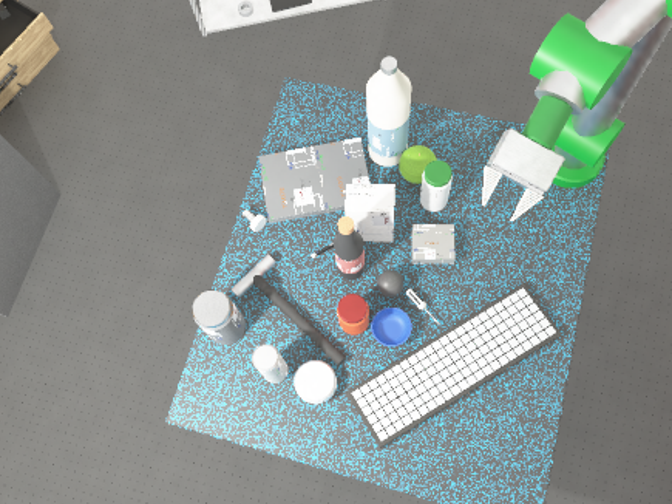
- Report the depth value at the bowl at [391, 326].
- about 140 centimeters
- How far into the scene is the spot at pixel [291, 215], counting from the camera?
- about 150 centimeters
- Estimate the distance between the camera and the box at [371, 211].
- about 134 centimeters
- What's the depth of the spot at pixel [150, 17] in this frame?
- about 260 centimeters
